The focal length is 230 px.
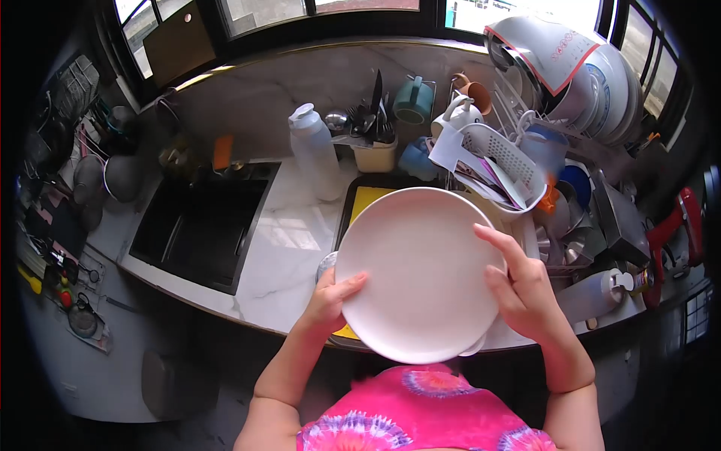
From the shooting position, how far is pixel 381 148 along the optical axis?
1.818ft

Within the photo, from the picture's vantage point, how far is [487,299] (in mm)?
205

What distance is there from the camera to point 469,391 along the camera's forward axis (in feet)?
0.837

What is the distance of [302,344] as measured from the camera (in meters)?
0.269

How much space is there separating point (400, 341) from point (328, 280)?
4.62 inches

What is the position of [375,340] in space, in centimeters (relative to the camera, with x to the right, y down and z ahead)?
(0.9, 13.4, 24.8)

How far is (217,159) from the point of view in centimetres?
66.3

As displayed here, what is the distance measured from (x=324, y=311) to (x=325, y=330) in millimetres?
41

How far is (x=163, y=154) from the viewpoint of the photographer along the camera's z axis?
66.9 centimetres

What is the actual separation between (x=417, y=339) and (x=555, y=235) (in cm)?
35.9

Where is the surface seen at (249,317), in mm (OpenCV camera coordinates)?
(-294, 227, 487)

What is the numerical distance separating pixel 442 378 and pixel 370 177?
0.545 m

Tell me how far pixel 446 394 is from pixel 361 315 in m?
0.188

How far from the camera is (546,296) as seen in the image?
15.8 centimetres

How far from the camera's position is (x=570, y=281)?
0.410m

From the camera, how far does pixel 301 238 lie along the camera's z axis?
580mm

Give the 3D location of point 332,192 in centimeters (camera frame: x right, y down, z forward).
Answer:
(-9.3, -8.8, 60.5)

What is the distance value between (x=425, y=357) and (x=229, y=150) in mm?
798
